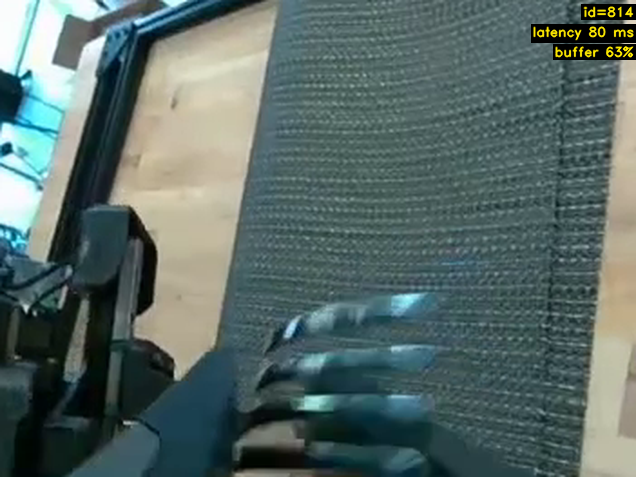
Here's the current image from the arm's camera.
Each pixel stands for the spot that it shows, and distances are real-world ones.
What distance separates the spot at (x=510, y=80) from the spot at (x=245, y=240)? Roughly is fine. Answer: About 0.20 metres.
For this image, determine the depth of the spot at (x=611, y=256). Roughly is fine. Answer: About 0.32 metres.
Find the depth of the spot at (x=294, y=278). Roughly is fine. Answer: About 0.41 metres.
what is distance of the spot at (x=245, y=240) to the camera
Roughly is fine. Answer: About 0.43 metres.
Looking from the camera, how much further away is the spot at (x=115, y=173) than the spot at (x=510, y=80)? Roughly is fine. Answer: About 0.28 metres.
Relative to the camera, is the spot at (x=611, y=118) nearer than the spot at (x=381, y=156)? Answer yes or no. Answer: Yes.
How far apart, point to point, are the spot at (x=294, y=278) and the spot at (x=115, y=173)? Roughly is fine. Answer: About 0.35 metres.
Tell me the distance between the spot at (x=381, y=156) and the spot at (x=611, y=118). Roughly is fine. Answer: About 0.13 metres.
